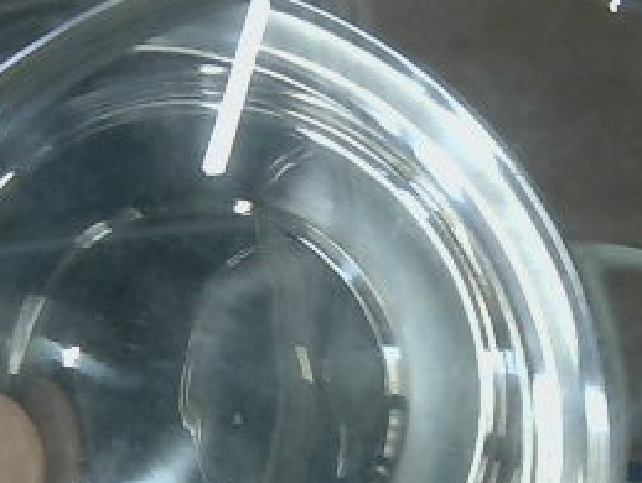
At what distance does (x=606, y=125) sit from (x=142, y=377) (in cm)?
18.4

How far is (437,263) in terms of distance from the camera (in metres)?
0.285

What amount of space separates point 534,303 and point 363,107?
0.068 metres

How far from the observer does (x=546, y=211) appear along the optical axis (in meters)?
0.269

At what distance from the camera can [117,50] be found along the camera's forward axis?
217 millimetres

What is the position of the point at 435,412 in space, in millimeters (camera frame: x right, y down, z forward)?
(30, 45, 299)

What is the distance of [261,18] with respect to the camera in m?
0.219

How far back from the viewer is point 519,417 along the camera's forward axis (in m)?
0.291

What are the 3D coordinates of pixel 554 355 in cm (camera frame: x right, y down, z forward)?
(5.8, 2.8, 28.3)

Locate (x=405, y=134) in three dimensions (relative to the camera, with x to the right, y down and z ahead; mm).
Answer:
(19, -24, 263)

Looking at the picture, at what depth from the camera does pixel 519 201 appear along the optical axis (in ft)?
0.887

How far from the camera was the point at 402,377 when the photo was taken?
299 millimetres

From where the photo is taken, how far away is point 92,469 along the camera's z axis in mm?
289

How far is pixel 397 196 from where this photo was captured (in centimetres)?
27.7

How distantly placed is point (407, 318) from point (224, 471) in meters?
0.062

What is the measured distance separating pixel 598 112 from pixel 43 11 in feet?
0.591
